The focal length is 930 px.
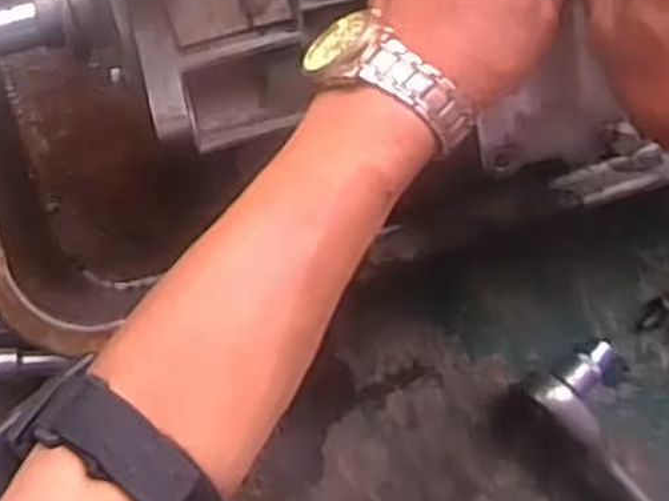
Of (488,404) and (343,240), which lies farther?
(488,404)

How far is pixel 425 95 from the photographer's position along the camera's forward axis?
1.215 ft

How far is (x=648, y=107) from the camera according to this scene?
1.270 ft

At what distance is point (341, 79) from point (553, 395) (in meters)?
0.310

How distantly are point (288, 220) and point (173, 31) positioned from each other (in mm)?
148

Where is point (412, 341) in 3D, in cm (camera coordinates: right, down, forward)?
(4.7, 5.7, 62.9)

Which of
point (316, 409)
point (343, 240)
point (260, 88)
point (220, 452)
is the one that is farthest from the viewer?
point (316, 409)

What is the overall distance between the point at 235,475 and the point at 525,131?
24.1 cm

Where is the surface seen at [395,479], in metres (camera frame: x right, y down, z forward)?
(0.035, 0.145, 0.638)

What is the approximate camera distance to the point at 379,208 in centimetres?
37.0

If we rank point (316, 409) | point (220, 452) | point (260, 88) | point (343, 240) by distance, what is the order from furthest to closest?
1. point (316, 409)
2. point (260, 88)
3. point (343, 240)
4. point (220, 452)

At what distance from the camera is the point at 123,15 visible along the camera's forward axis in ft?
1.443

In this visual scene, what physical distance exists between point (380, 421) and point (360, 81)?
31.5 cm

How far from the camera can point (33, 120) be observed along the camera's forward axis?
1.951 ft

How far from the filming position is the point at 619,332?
64.4 cm

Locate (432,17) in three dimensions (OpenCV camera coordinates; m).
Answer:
(0.039, -0.094, 0.376)

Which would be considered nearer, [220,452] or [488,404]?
[220,452]

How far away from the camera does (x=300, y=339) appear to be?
1.157ft

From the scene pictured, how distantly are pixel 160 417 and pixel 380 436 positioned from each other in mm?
336

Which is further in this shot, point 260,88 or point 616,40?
point 260,88

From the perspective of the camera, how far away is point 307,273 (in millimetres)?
352

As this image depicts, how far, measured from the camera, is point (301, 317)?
0.352 meters

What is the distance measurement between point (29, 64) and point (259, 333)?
34.4 centimetres
